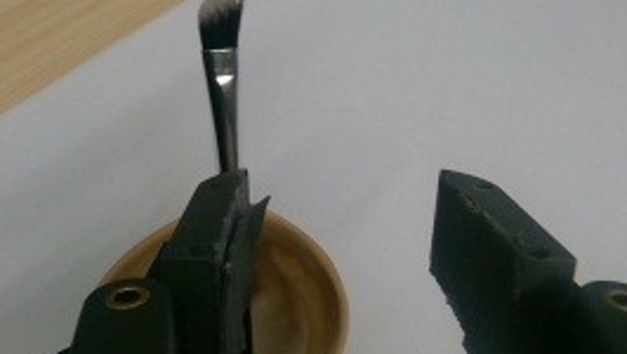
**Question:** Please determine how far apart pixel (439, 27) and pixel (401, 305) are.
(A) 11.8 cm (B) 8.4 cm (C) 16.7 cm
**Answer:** (C) 16.7 cm

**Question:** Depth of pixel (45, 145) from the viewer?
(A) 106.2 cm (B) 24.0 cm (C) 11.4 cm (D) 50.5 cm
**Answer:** (B) 24.0 cm

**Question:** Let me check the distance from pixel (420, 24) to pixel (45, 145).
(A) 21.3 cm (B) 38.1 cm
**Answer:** (A) 21.3 cm

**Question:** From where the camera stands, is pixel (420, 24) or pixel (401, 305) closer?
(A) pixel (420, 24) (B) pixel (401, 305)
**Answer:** (B) pixel (401, 305)

